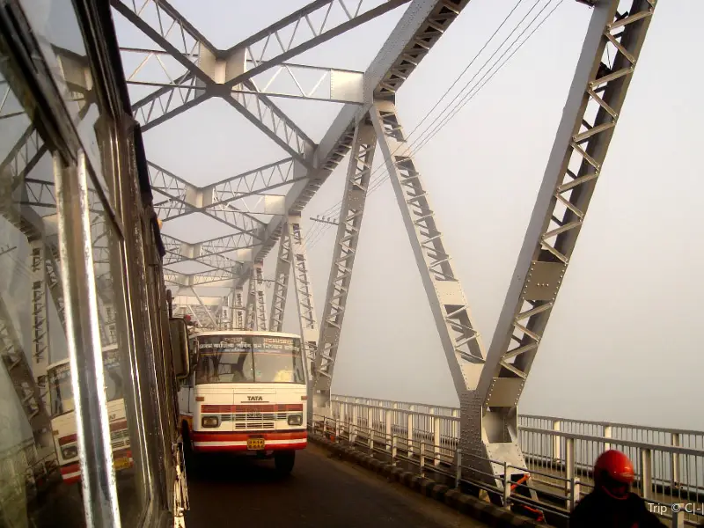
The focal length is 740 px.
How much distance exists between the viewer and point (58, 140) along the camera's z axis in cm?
193

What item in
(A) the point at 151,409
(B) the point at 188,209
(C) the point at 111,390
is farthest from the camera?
(B) the point at 188,209

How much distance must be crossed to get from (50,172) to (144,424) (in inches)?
73.7

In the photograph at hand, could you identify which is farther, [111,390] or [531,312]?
[531,312]

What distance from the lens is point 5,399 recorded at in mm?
1482

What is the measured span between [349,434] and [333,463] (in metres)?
1.47

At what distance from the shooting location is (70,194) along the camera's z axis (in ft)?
6.80

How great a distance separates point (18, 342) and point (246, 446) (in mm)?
13191

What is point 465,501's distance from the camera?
11317 millimetres

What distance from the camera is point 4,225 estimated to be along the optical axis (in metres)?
1.51

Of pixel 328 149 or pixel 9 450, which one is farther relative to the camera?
pixel 328 149

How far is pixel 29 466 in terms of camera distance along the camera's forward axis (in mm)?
1578

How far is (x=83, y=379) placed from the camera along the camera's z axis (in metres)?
1.96

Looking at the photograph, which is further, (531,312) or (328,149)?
(328,149)

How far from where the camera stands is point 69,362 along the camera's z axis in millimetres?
1909

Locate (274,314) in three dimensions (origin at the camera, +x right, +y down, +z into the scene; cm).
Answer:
(-321, 209, 3076)

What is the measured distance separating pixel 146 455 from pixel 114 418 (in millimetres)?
1033

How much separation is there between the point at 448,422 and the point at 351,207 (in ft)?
25.5

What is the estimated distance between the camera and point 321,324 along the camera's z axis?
73.4ft

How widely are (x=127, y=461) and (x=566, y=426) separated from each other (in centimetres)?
1298

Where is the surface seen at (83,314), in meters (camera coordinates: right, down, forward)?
(-0.73, 0.14, 2.04)

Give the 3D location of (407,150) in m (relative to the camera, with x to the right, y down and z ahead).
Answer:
(1.17, -2.39, 15.58)

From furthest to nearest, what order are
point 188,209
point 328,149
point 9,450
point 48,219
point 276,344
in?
point 188,209 → point 328,149 → point 276,344 → point 48,219 → point 9,450
